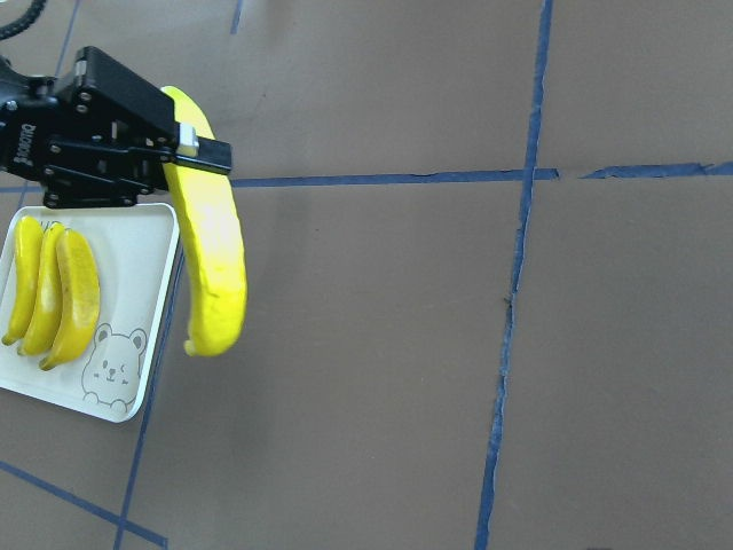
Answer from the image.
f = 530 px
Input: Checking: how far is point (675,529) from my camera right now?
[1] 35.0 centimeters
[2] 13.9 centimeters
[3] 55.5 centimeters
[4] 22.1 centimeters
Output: [1]
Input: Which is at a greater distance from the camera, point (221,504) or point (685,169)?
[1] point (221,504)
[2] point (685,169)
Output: [1]
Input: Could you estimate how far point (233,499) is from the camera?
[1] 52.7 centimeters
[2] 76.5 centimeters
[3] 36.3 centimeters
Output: [1]
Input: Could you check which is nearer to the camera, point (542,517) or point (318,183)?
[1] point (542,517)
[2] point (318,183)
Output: [1]
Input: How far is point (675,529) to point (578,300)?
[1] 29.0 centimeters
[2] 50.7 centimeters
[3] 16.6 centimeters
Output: [3]
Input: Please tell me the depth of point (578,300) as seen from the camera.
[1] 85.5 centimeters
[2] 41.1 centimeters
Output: [2]
